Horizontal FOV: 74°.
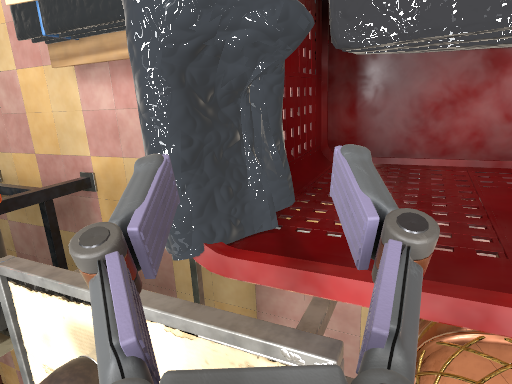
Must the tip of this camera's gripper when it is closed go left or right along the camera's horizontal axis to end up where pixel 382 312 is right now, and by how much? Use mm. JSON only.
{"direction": "right", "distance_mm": 29}

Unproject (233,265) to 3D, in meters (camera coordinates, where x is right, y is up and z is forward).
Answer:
(-0.015, -0.051, 0.235)

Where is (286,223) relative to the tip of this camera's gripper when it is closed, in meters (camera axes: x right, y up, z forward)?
(0.028, -0.029, 0.163)

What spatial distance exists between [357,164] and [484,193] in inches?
11.92

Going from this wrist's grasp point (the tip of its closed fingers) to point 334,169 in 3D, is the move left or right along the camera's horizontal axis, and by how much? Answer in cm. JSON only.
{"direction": "right", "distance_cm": 3.2}

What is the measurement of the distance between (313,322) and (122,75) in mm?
1235

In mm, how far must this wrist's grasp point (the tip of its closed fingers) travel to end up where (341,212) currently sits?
36

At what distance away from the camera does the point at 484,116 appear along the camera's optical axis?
451 mm

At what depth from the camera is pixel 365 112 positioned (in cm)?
51.3

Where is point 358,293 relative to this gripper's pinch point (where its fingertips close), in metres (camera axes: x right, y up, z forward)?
(0.061, -0.061, 0.064)

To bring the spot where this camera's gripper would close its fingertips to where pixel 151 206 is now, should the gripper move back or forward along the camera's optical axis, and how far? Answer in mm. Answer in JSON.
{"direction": "back", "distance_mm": 22}

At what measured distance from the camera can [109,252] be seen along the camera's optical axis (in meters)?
0.096

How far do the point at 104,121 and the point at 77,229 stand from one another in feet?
2.033

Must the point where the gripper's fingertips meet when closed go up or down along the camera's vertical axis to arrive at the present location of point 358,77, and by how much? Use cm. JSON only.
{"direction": "up", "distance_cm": 16.7}

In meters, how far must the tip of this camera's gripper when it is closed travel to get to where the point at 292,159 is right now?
0.306

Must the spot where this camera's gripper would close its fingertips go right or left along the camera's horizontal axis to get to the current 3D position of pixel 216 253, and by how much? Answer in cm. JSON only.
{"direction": "left", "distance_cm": 2.7}

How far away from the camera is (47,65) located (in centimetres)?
151.2

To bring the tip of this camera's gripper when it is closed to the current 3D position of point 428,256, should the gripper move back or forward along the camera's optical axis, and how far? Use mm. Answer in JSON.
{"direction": "back", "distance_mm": 39}

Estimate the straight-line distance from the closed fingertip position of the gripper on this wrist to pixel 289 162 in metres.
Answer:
0.293

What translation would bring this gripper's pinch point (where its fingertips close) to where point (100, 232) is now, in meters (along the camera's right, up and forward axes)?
(-0.045, -0.013, -0.036)
